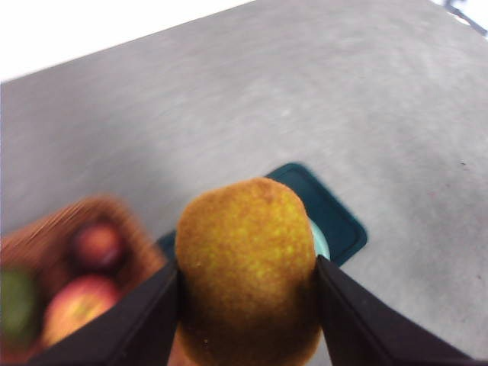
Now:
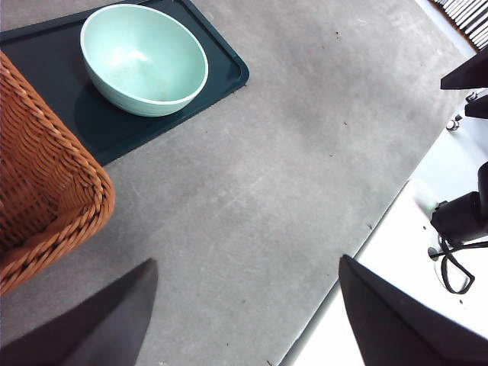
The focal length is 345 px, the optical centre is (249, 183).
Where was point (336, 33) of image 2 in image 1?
[462, 164]
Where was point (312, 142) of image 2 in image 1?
[440, 305]
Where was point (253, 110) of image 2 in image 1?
[374, 275]
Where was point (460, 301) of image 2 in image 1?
out of view
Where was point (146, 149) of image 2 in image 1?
hidden
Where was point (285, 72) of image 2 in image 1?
[406, 224]
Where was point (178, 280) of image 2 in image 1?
out of view
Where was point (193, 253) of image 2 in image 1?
out of view
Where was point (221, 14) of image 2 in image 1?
[339, 173]
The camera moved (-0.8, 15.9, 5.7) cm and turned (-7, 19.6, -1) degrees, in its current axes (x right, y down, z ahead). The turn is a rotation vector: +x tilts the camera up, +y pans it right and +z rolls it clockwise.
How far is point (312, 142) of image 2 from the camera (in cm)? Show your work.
Match in image 1: (440, 305)
Lens distortion: small
Corrected for the turn = (440, 305) rotated by (7, -19.6, 1) degrees = (301, 250)
Shift in y = 250 - 142 = 108 px
Pixels from centre = 250 - 183 = 67 px
Depth = (focal length · move down - pixels from centre · move ahead) / shift = (345 · 15.9 - 67 · 5.7) / 108 = (5485.5 - 381.9) / 108 = 5103.6 / 108 = 47.3 cm
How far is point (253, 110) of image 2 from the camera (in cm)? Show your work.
Match in image 1: (374, 275)
Lens distortion: small
Corrected for the turn = (374, 275) rotated by (7, -19.6, 1) degrees = (248, 228)
Shift in y = 228 - 110 = 118 px
Pixels from centre = 228 - 183 = 45 px
Depth = (focal length · move down - pixels from centre · move ahead) / shift = (345 · 15.9 - 45 · 5.7) / 118 = (5485.5 - 256.5) / 118 = 5229 / 118 = 44.3 cm
